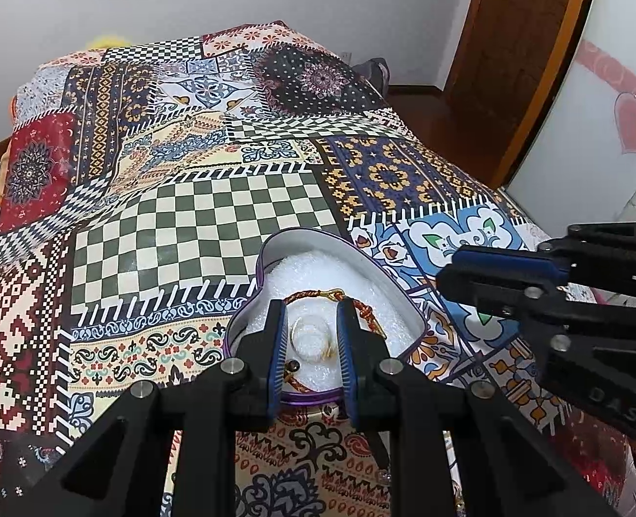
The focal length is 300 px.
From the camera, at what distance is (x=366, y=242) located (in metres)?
0.22

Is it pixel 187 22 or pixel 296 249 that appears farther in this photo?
pixel 187 22

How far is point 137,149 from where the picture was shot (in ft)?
1.16

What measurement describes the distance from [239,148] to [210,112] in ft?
0.59

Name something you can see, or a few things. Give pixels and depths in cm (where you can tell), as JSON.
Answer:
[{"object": "gold ring", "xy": [310, 337]}, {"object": "bedspread", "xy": [214, 211], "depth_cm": 21.1}, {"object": "wooden door", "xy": [523, 31], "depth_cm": 102.4}, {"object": "heart-shaped tin", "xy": [313, 239], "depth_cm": 17.8}, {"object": "red-and-gold bracelet", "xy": [313, 296]}]

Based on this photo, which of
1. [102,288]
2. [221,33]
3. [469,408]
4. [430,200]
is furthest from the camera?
[221,33]

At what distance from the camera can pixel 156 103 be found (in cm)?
38.2

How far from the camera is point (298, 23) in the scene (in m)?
1.12

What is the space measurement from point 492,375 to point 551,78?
3.649 ft

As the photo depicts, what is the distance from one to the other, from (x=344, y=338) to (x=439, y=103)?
2.24 meters

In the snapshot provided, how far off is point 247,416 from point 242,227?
159mm

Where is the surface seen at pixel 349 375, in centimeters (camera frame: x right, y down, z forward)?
(0.9, 3.4, 8.3)

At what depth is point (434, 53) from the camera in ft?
5.20

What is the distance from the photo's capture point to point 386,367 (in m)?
0.08

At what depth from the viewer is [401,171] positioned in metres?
0.29

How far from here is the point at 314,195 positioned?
0.24 m

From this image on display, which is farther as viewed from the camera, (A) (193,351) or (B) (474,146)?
(B) (474,146)

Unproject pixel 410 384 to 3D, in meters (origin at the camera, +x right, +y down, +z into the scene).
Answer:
(0.025, 0.034, 0.074)
